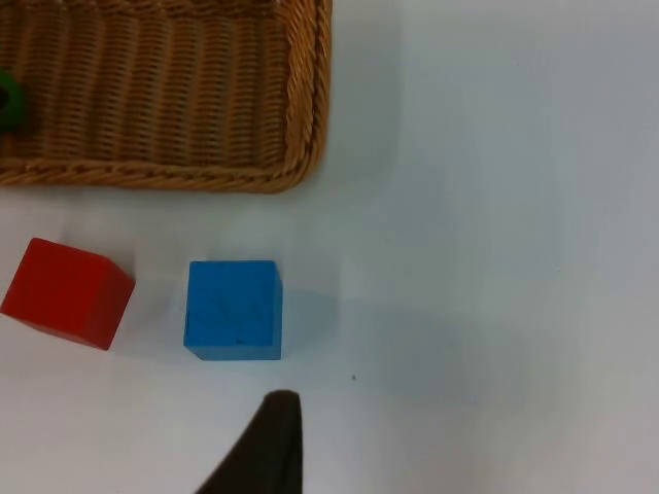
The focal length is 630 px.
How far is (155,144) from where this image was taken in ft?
1.402

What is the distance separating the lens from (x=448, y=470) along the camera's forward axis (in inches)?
14.31

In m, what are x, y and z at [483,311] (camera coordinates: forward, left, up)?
(0.395, -0.097, -0.029)

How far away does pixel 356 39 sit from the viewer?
0.469 meters

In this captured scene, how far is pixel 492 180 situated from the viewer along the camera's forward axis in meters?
0.426

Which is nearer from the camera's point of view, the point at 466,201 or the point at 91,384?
the point at 91,384

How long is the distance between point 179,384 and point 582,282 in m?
0.259

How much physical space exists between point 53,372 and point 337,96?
0.265 meters

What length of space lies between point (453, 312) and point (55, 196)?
27.8 centimetres

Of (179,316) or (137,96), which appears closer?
(179,316)

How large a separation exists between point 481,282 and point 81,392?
10.11 inches

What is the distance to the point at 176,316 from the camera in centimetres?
40.0

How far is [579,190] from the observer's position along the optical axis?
0.422 meters

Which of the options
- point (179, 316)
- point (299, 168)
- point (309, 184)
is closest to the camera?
point (299, 168)

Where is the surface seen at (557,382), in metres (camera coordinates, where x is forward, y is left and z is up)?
(0.379, -0.137, -0.071)

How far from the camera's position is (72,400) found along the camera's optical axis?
1.258 ft

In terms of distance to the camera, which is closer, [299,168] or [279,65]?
[299,168]

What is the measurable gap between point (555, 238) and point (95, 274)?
0.938 ft

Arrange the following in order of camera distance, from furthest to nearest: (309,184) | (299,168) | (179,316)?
(309,184), (179,316), (299,168)

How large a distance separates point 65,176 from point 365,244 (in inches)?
7.33

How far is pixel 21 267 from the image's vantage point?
0.363 m

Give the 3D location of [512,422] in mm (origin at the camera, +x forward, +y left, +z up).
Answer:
(371, -108, -93)

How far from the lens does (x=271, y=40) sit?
0.458 metres
